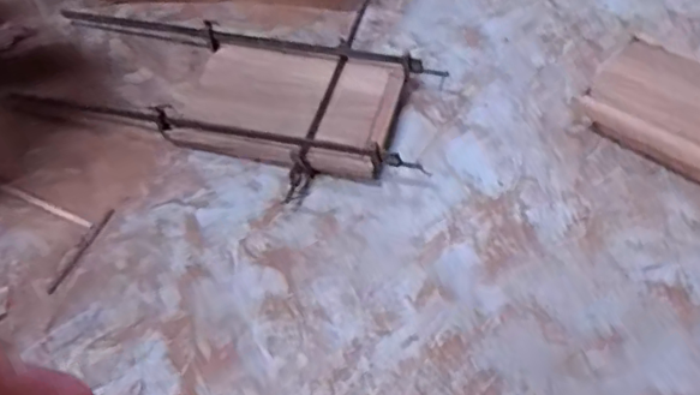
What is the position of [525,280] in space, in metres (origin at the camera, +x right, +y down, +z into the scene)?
(0.362, 0.171, 1.407)

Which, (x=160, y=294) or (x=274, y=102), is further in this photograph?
(x=274, y=102)

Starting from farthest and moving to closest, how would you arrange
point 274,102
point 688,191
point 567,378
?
point 274,102 > point 688,191 > point 567,378

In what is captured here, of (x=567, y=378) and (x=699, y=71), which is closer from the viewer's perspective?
(x=567, y=378)

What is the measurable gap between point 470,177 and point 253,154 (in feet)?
1.635

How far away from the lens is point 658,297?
4.495ft

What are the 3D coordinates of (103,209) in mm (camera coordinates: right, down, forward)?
(-561, 27, 1631)

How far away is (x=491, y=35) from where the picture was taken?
1.894m

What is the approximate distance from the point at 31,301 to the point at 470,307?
2.873 feet

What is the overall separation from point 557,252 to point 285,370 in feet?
2.008

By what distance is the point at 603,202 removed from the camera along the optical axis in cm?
149.8

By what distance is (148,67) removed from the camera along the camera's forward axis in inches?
70.66

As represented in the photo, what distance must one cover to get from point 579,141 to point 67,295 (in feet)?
3.843

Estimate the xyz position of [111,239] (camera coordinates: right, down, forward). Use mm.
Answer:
(-512, 90, 1533)

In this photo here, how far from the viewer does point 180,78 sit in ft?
5.795

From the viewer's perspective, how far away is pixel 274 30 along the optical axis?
1.858 metres

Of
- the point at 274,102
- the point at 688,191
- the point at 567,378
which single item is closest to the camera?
the point at 567,378

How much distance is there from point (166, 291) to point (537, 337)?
2.509 ft

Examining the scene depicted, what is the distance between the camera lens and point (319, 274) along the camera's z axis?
1.471 meters

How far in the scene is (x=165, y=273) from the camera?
4.900ft

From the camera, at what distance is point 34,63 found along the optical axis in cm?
183.8

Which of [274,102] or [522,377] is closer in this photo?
[522,377]

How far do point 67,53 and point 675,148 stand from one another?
1.516 m
